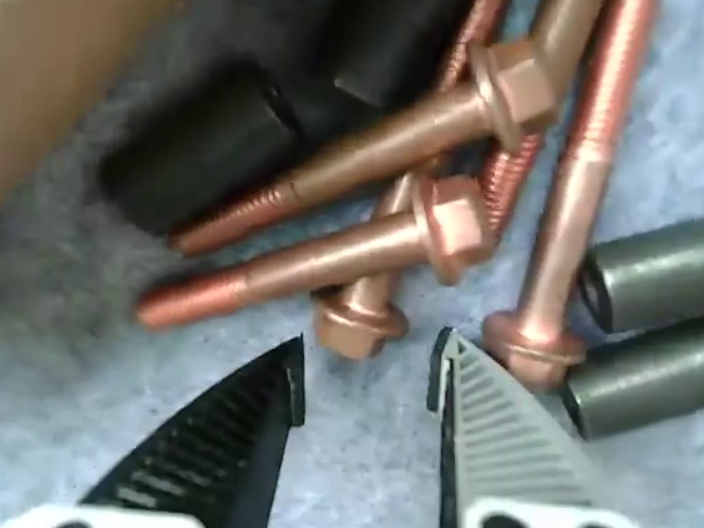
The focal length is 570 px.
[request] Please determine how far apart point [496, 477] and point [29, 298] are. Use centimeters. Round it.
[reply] 10 centimeters.
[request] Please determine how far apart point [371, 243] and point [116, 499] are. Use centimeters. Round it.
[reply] 6 centimeters.
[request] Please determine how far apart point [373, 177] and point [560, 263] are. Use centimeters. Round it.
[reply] 4 centimeters.
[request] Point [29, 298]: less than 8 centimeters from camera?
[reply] No.
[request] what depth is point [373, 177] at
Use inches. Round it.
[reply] 4 inches.
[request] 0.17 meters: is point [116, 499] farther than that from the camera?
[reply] No.
